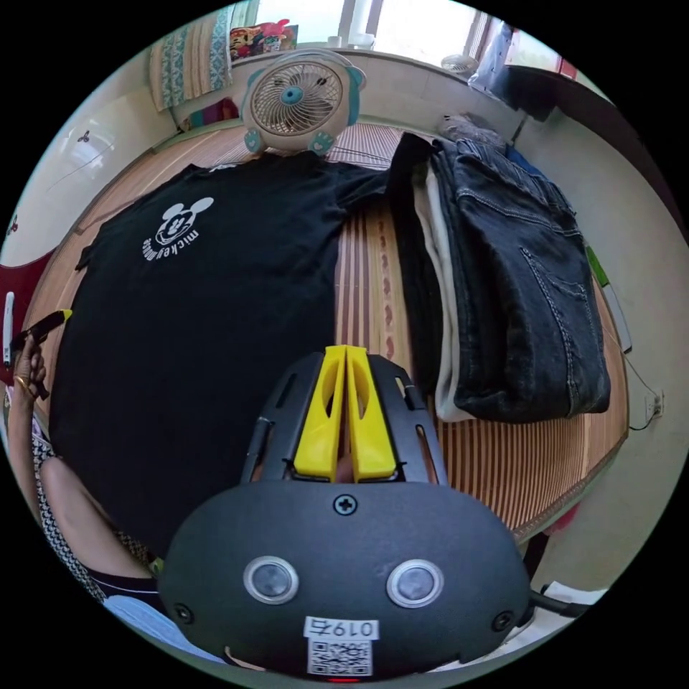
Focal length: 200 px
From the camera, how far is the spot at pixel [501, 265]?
~3.9 inches
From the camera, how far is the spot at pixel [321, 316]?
~8.4 inches
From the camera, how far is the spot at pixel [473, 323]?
~5.2 inches
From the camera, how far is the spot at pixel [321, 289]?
~8.8 inches
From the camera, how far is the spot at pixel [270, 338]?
~7.9 inches
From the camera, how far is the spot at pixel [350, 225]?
~10.7 inches
